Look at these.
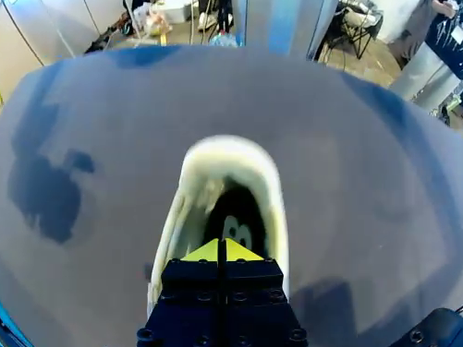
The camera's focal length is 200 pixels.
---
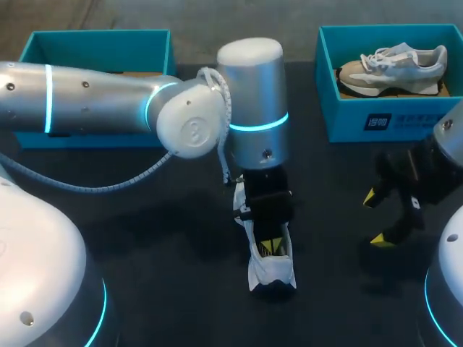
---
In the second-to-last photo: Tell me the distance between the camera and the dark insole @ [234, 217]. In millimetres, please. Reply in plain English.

The depth of the dark insole @ [234, 217] is 120 mm.

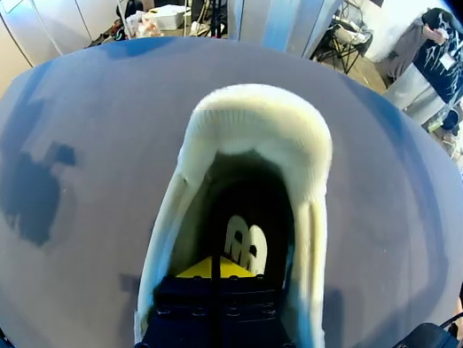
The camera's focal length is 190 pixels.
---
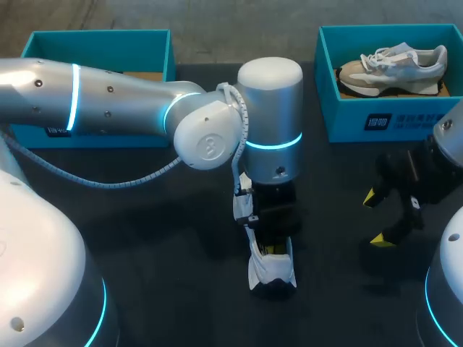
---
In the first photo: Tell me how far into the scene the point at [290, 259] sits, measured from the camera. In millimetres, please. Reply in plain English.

The distance from the camera to the point at [290, 259] is 176 mm.

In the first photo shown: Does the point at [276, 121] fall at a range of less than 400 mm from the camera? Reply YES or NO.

YES

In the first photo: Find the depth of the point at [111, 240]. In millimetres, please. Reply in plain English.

From where the picture was taken, the point at [111, 240] is about 178 mm away.

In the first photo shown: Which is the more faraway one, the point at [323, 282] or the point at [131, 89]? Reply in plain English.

In terms of distance to the camera, between the point at [323, 282] and the point at [131, 89] the larger belongs to the point at [131, 89].

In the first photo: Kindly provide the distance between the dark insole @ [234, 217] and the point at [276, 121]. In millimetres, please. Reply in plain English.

The real-world distance between the dark insole @ [234, 217] and the point at [276, 121] is approximately 150 mm.

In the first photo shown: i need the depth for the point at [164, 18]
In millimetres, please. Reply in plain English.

The point at [164, 18] sits 1390 mm from the camera.

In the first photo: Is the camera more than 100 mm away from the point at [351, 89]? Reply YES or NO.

YES

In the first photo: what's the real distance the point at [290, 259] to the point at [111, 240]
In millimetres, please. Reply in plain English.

The direct distance between the point at [290, 259] and the point at [111, 240] works out to 191 mm.

